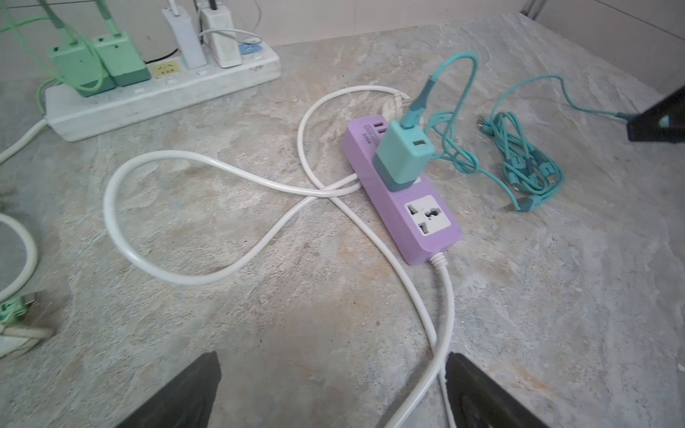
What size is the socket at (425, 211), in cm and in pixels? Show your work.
Real size ≈ 3.4 cm
Edges: (418, 199), (438, 231)
Size in pixels = √((438 − 418)² + (231 − 199)²) = 38 px
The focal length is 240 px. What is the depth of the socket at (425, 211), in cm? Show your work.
Distance from the camera = focal length × real size / size in pixels = 240 × 3.4 / 38 = 21.5 cm
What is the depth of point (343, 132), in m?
0.33
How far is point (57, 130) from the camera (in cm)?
28.7
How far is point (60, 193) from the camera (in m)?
0.27
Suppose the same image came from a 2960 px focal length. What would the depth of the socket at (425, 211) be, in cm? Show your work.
Distance from the camera = focal length × real size / size in pixels = 2960 × 3.4 / 38 = 264.8 cm
